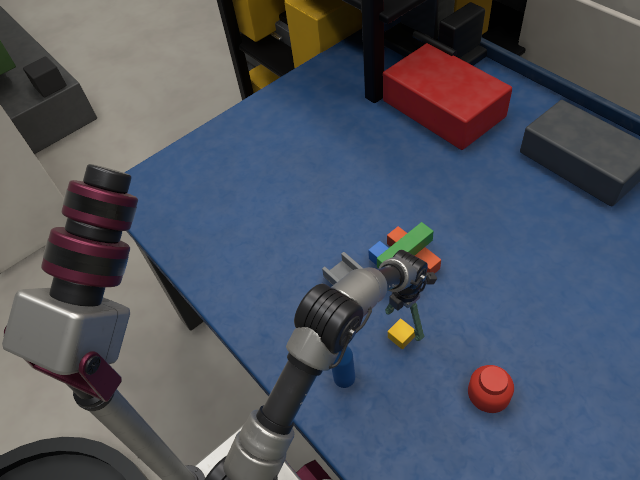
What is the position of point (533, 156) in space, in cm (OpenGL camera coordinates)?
(72.6, 28.4, -197.1)

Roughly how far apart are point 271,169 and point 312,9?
0.770 metres

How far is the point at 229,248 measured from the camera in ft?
6.192

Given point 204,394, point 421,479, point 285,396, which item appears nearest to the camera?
point 285,396

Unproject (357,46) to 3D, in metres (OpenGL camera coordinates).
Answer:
(0.160, 0.824, -2.470)

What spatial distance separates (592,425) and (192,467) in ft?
3.233

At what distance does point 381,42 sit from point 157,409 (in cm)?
182.0

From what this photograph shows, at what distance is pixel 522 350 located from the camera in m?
1.583

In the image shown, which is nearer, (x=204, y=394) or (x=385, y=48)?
(x=385, y=48)

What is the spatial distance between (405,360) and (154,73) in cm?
323.4

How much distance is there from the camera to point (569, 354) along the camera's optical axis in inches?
61.56

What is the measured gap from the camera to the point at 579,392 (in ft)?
4.920

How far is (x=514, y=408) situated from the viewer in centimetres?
149.1

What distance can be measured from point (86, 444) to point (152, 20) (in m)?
3.296

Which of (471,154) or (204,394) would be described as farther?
(204,394)

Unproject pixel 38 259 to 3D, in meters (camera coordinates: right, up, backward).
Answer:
(-1.543, -0.107, -3.179)

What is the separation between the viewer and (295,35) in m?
2.540

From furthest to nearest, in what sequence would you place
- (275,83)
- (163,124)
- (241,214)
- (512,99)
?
(163,124) > (275,83) > (512,99) > (241,214)

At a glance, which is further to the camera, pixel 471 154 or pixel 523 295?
pixel 471 154

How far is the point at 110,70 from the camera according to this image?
416.3 cm

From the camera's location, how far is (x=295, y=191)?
6.590 feet

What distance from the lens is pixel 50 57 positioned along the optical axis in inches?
149.71

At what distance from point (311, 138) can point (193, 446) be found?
1.398m
